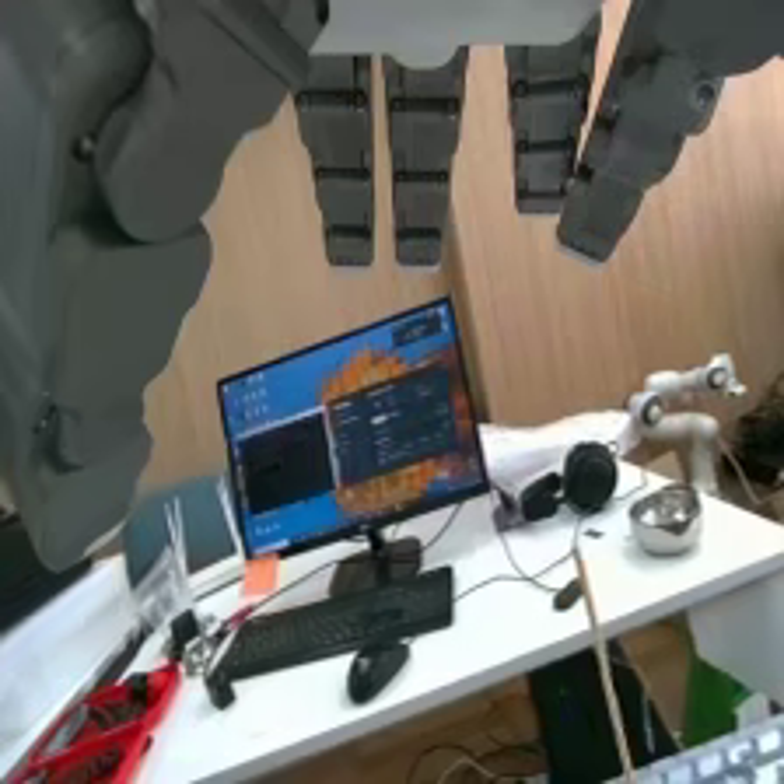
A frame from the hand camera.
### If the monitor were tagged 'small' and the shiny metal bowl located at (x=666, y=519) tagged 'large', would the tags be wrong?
yes

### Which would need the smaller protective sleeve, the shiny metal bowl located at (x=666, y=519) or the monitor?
the shiny metal bowl

